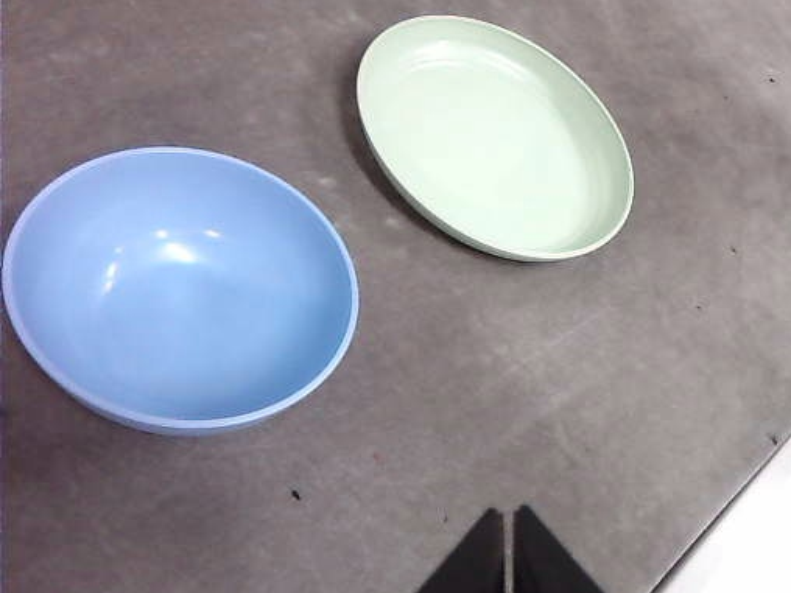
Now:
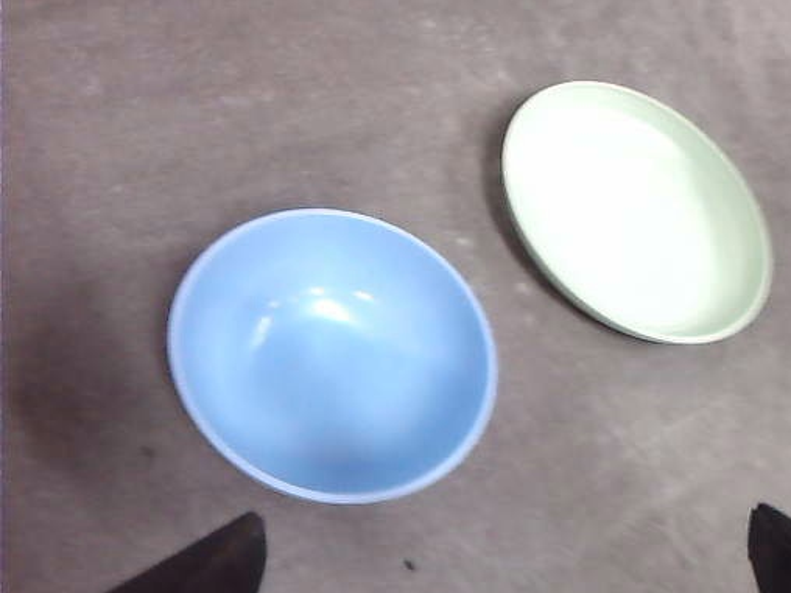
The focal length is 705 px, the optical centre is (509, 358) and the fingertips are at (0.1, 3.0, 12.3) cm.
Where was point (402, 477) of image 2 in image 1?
[271, 399]
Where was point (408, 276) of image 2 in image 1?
[257, 208]
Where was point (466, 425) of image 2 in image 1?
[332, 348]
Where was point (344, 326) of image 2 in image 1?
[197, 268]
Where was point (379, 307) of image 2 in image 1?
[229, 244]
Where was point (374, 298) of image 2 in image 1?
[223, 235]
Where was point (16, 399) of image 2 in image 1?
out of view
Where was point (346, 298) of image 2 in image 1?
[194, 238]
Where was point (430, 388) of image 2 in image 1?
[290, 318]
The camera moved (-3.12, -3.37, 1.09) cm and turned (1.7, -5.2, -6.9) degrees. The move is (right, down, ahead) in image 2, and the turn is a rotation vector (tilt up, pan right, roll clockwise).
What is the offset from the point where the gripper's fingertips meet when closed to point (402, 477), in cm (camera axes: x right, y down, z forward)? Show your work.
Match in image 1: (271, 399)
Lens distortion: small
Without the rotation = (271, 399) rotated by (-1.7, 5.2, 6.9) degrees = (336, 394)
Shift in y = 394 − 477 = -83 px
Pixels from centre = 394 − 358 = 36 px
Depth = (focal length × move down − pixels from centre × move ahead) ÷ shift = (705 × (-3.37) − 36 × 1.09) ÷ (-83) = (-2375.85 − 39.24) ÷ (-83) = -2415.09 ÷ (-83) = 29.1 cm
Right of the camera = (x − centre x) × depth ÷ focal length = (402 − 509) × 29.1 ÷ 705 = -4.4 cm
Down from the camera = (y − centre y) × depth ÷ focal length = (477 − 358) × 29.1 ÷ 705 = 4.9 cm
From the fingertips = (right, down, depth) − fingertips = (-4.4, 4.9, 29.1) − (0.1, 3.0, 12.3) = (-4.5, 1.9, 16.8) cm
Between the fingers? no
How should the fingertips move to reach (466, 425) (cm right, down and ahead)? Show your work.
Match in image 1: (332, 348)
Lens distortion: small
Without the rotation = (332, 348) rotated by (-1.7, 5.2, 6.9) degrees = (400, 352)
Shift in y = 352 − 425 = -73 px
Pixels from centre = 352 − 358 = -6 px
Depth = (focal length × move down − pixels from centre × move ahead) ÷ shift = (705 × (-3.37) − (-6) × 1.09) ÷ (-73) = (-2375.85 − (-6.54)) ÷ (-73) = -2369.31 ÷ (-73) = 32.5 cm
Right of the camera = (x − centre x) × depth ÷ focal length = (466 − 509) × 32.5 ÷ 705 = -2.0 cm
Down from the camera = (y − centre y) × depth ÷ focal length = (425 − 358) × 32.5 ÷ 705 = 3.1 cm
From the fingertips = (right, down, depth) − fingertips = (-2.0, 3.1, 32.5) − (0.1, 3.0, 12.3) = (-2.1, 0.1, 20.2) cm
Between the fingers? no
